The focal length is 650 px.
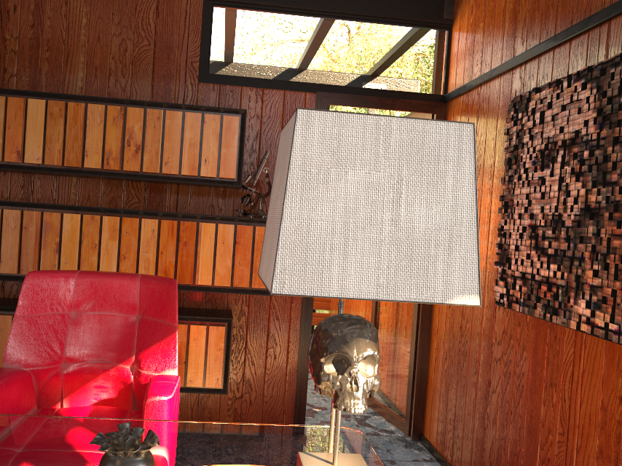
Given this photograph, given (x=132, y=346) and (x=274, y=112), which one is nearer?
(x=132, y=346)

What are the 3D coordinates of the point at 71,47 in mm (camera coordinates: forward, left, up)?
(3396, 1273, 986)

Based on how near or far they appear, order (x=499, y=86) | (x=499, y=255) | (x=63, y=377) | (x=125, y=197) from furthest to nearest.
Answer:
(x=125, y=197) → (x=499, y=86) → (x=499, y=255) → (x=63, y=377)

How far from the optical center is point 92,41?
341 centimetres

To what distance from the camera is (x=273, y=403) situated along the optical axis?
3593mm

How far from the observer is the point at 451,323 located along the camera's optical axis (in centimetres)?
339

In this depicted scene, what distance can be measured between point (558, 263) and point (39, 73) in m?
2.72

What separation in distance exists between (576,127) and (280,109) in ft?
5.75

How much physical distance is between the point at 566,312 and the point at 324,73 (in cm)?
199

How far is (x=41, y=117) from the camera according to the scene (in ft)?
10.1

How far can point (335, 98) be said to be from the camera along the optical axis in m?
3.59

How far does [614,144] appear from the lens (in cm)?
198

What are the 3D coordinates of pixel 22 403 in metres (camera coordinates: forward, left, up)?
(2.12, 0.96, -0.57)

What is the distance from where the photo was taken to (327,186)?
0.95 meters

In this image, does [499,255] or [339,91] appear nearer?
[499,255]

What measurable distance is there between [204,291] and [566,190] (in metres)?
1.78

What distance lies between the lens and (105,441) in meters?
1.12

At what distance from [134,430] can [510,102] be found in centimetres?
229

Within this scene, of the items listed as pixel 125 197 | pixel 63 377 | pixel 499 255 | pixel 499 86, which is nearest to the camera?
pixel 63 377

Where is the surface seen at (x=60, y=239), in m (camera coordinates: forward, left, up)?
(3.13, 1.23, -0.03)

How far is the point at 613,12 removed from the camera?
211 cm

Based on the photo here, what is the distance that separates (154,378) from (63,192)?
1668 millimetres

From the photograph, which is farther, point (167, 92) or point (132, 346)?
point (167, 92)
